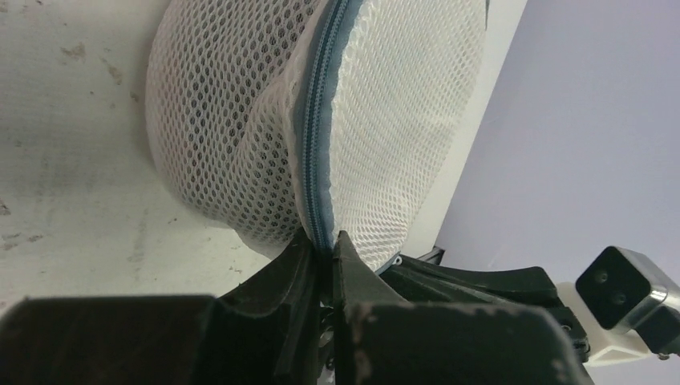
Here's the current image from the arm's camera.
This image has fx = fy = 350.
**Compute the depth of the grey zip seen at [317, 128] in camera coordinates.
a. 8 in
b. 17 in
c. 2 in
d. 4 in**
d

**Depth to the spot at [632, 340], please.
a. 8 in
b. 5 in**
a

**Estimate how far from the lens the spot at [75, 139] is.
a. 19 in
b. 6 in
c. 4 in
d. 11 in**
b

**which is nearer, the spot at [439, 295] or the spot at [378, 309]
a. the spot at [378, 309]
b. the spot at [439, 295]**
a

**How far does the spot at [313, 91] lie from the point of view of this shot?
a. 4 in
b. 6 in**
a

**Would you say the spot at [73, 322] is behind the spot at [46, 253], depth-wise, from the camera's view?
a. Yes
b. No**
b

